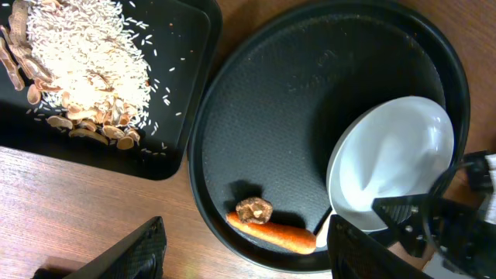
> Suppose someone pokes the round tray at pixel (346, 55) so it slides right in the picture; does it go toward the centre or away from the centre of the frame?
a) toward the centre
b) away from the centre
b)
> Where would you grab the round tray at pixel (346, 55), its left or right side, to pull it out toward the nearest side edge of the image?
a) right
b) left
a)
